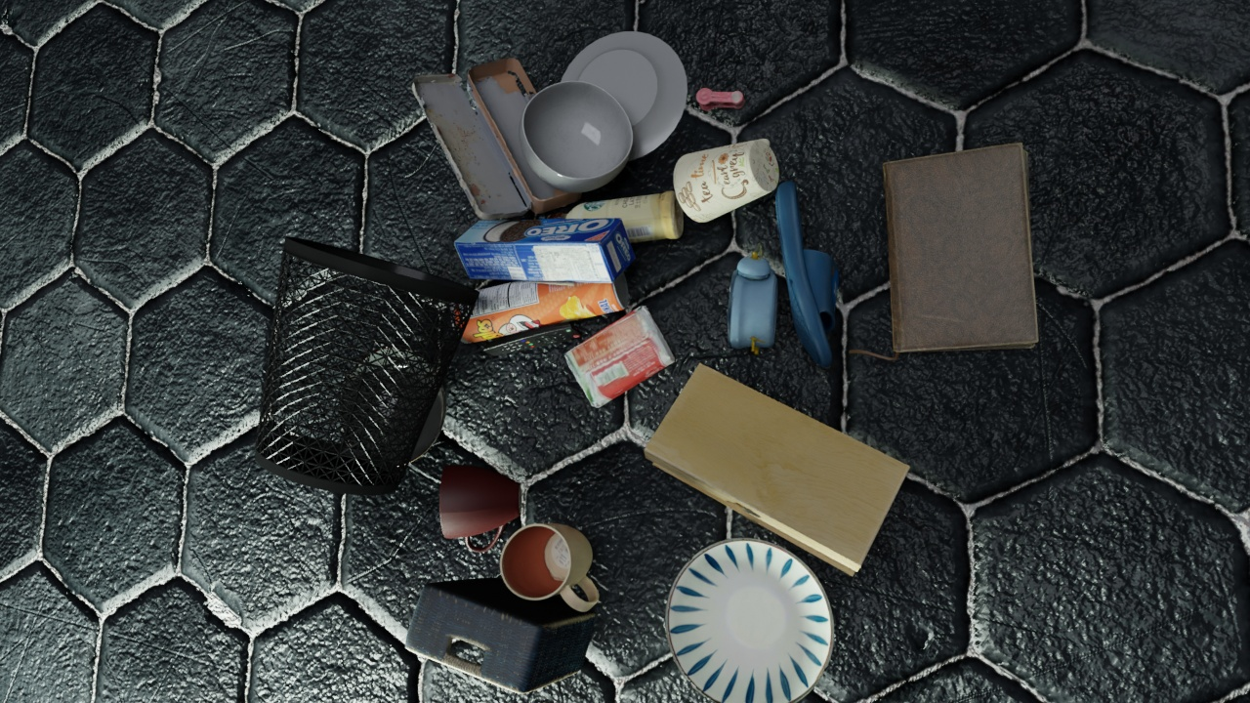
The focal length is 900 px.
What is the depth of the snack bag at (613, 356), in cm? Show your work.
Endpoints: (578, 383), (661, 332)
Physical size ~ 11.6 cm
Size in pixels = sqrt((661 - 578)**2 + (383 - 332)**2) = 97 px
Depth = focal length * physical size / size in pixels = 900 * 11.6 / 97 = 107.6 cm
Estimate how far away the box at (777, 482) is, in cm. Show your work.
Endpoints: (666, 413), (883, 523)
Physical size ~ 25.8 cm
Size in pixels = sqrt((883 - 666)**2 + (523 - 413)**2) = 243 px
Depth = focal length * physical size / size in pixels = 900 * 25.8 / 243 = 95.6 cm
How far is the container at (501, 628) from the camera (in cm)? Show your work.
Endpoints: (416, 607), (584, 661)
Physical size ~ 19.4 cm
Size in pixels = sqrt((584 - 416)**2 + (661 - 607)**2) = 176 px
Depth = focal length * physical size / size in pixels = 900 * 19.4 / 176 = 99.2 cm
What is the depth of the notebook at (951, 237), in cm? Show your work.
Endpoints: (961, 150), (961, 350)
Physical size ~ 21.4 cm
Size in pixels = 350 - 150 = 200 px
Depth = focal length * physical size / size in pixels = 900 * 21.4 / 200 = 96.3 cm
